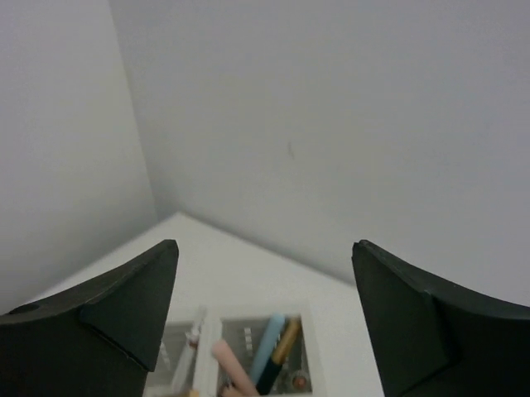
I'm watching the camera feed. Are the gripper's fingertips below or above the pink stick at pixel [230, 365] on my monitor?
above

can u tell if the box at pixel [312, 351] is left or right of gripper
right

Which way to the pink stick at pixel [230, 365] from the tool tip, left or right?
left

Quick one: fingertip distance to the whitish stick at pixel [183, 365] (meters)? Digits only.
0.199

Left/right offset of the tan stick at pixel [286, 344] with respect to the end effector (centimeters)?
1.7 to the right

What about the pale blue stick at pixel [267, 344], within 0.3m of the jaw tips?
yes

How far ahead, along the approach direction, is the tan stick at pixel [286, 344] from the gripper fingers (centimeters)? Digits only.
1.5

